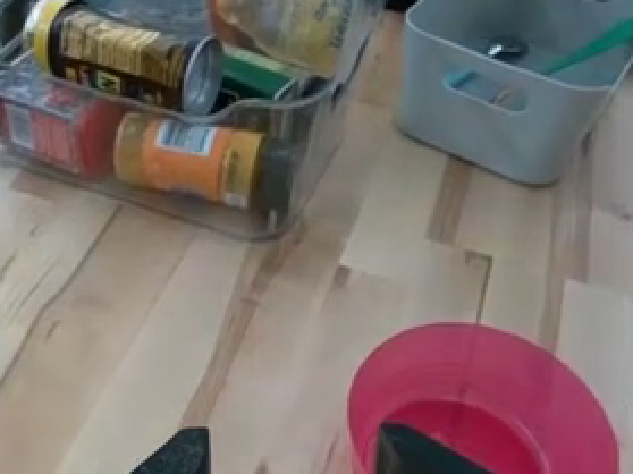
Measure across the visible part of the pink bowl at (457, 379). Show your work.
Physical size: about 11.7 cm
Edge pixels: (347, 415), (612, 432)
Size in pixels = sqrt((612 - 347)^2 + (432 - 415)^2) = 266 px
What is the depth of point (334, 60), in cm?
56.3
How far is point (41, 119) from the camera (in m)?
0.460
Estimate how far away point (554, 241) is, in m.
0.467
